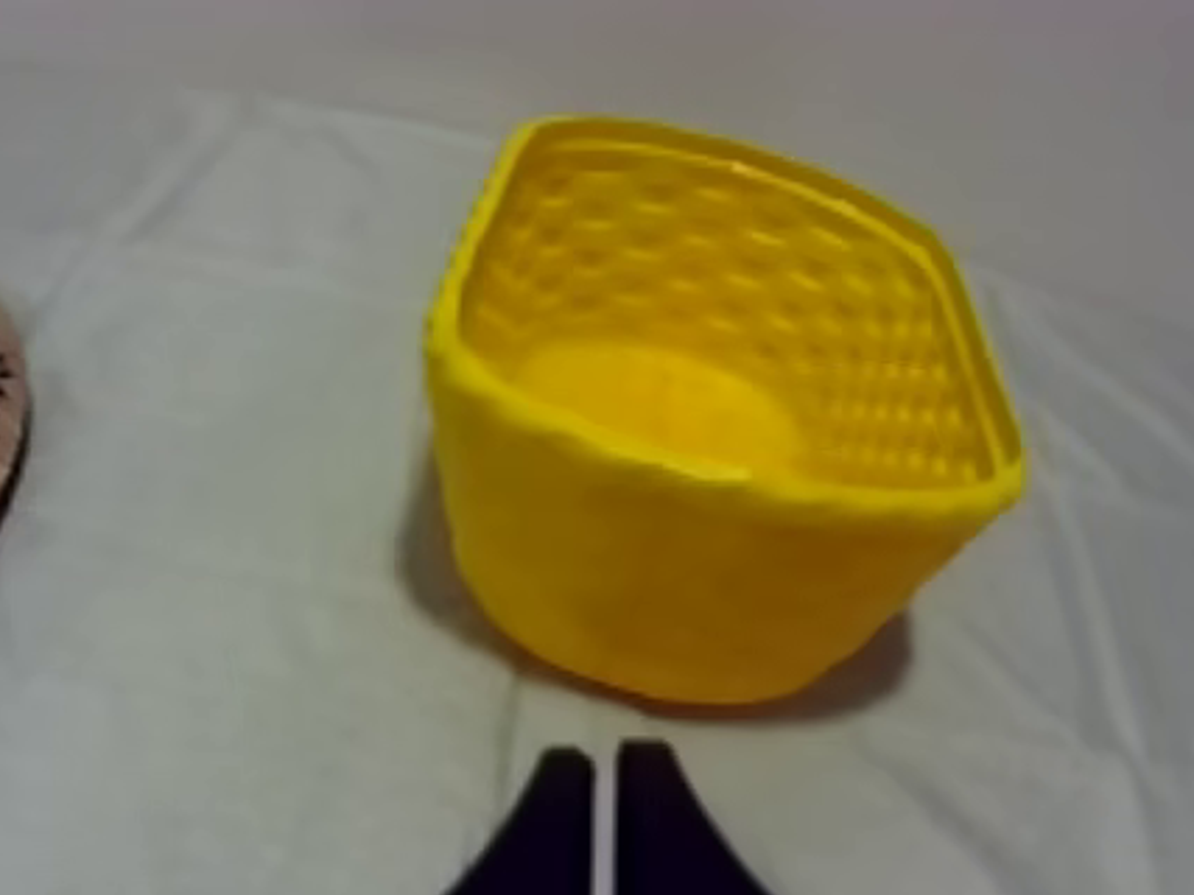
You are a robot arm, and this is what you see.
**Question:** Check whether the yellow basket measures more than 0.3 m from side to side.
**Answer:** no

**Question:** Checking: how far is the yellow basket from my camera right now (meters)? Leave out the unit.
**Answer:** 0.274

